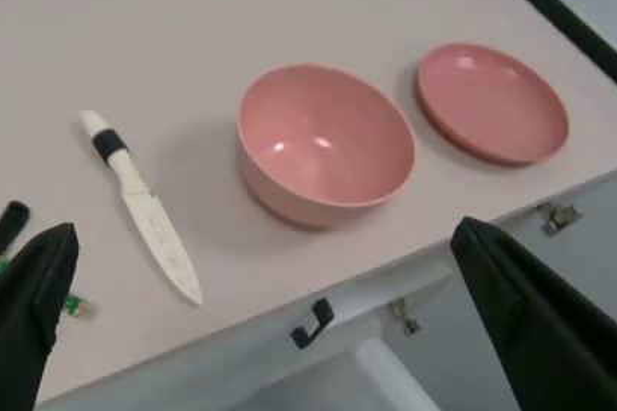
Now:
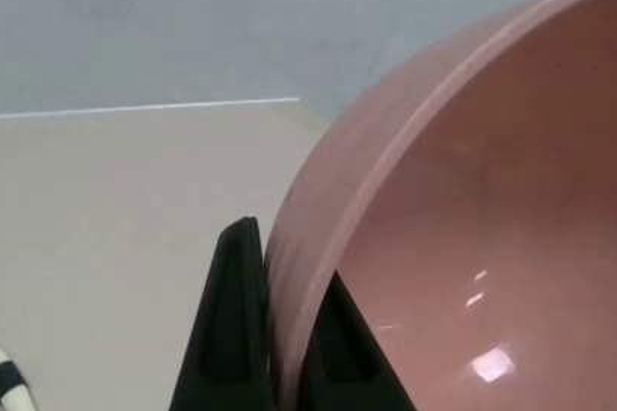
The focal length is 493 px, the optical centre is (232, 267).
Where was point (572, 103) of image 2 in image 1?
out of view
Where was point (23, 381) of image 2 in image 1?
[124, 146]
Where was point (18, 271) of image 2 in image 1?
[109, 53]
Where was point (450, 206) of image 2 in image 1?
out of view
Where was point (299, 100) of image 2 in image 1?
out of view
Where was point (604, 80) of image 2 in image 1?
out of view
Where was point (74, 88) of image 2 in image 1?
out of view
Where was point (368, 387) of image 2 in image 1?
on the gripper
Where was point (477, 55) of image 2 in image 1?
moved
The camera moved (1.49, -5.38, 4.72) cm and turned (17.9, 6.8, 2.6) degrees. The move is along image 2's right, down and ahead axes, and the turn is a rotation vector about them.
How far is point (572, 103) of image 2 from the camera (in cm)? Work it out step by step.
Same point in image 1: out of view, so can't triangulate
Estimated depth ≈ 13.7 cm
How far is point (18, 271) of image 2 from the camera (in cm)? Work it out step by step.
Same point in image 1: (109, 53)
Lens distortion: small
Without the rotation = (109, 53) rotated by (-17.9, -6.8, -2.6) degrees = (51, 221)
Shift in y = 221 − 271 = -50 px
Pixels from centre = 221 − 267 = -46 px
Depth = (focal length × move down − pixels from centre × move ahead) ÷ shift = (493 × (-5.38) − (-46) × 4.72) ÷ (-50) = (-2652.34 − (-217.12)) ÷ (-50) = -2435.22 ÷ (-50) = 48.7 cm
